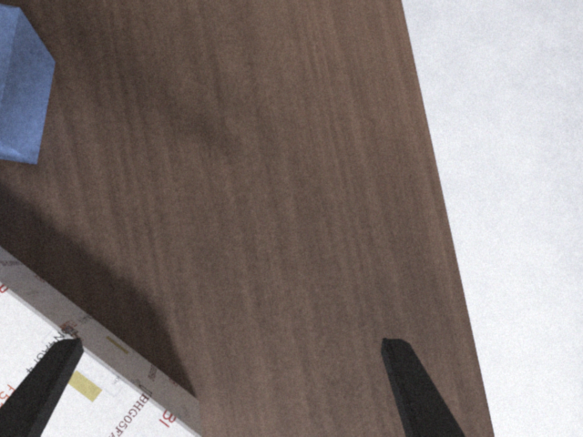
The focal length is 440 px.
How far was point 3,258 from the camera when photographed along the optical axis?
134mm

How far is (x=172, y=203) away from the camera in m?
0.158

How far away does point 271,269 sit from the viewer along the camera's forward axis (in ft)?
0.542

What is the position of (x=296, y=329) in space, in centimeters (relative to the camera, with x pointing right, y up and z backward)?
(0.2, -4.1, -16.6)

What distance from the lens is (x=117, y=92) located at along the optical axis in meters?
0.157

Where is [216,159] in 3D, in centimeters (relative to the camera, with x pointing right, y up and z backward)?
(-2.8, 2.2, -16.4)

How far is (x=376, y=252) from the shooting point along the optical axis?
17.6cm

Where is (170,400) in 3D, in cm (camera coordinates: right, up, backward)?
(-3.7, -5.5, -13.1)

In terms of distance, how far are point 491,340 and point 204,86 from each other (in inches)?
37.26

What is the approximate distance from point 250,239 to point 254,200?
0.049 feet

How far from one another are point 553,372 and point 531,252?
256 mm

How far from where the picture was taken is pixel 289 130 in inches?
6.76

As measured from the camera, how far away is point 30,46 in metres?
0.129

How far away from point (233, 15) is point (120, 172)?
0.075 m

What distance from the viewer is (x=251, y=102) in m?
0.169

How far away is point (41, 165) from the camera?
0.149 m

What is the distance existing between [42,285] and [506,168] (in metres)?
1.017
